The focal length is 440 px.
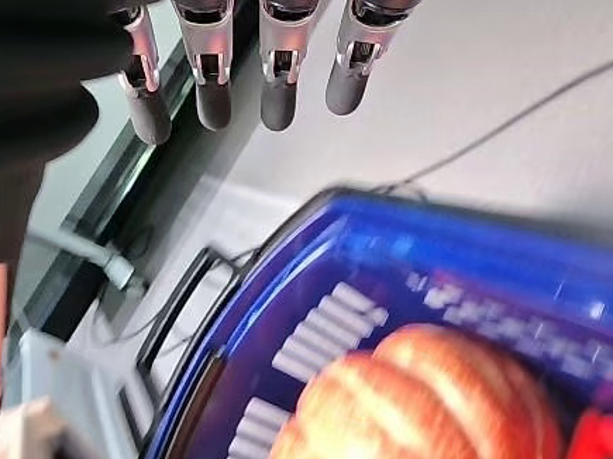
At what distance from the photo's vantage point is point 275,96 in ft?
0.580

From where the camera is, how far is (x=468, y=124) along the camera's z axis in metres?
0.743

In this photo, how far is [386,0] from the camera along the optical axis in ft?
0.335

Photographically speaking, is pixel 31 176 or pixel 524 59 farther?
pixel 524 59

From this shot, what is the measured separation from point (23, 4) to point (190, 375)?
33.5cm

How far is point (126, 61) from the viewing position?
0.201 feet

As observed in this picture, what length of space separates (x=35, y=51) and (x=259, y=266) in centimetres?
30.6

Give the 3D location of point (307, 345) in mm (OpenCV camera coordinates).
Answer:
(0, 96, 371)

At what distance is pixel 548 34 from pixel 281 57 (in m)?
0.706

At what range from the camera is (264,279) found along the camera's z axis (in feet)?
1.143

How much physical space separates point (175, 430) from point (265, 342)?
0.096 m

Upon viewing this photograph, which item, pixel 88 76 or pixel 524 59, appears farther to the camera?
pixel 524 59

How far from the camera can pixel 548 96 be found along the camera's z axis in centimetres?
67.1

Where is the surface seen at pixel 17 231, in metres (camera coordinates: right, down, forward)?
(-0.041, 0.000, 0.059)

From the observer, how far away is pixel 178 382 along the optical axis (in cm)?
34.1

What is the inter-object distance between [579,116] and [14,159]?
2.322 ft

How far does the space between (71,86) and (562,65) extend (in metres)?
0.762

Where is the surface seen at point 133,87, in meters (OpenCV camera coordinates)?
(-0.055, -0.045, 0.137)

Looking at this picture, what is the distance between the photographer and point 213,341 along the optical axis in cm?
34.3

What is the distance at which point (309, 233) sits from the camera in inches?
13.61
